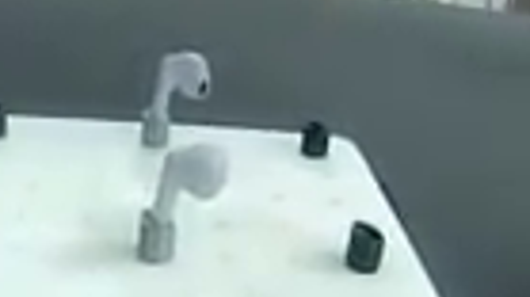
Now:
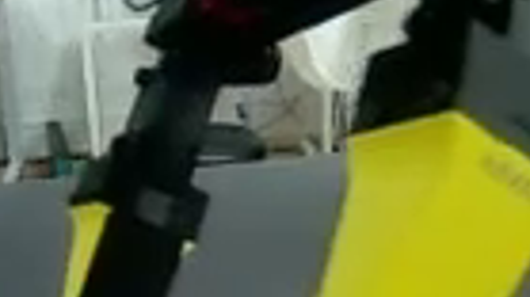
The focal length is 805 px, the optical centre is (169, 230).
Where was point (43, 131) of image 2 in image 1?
hidden
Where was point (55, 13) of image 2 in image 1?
out of view
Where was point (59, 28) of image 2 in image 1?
out of view
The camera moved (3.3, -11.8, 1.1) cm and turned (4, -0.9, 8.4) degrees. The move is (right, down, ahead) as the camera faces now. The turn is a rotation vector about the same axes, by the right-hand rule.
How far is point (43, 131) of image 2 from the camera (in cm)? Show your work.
Match in image 1: hidden, so can't triangulate
Depth ~ 254.4 cm
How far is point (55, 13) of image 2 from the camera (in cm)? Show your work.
Match in image 1: out of view, so can't triangulate
Depth ~ 249.3 cm
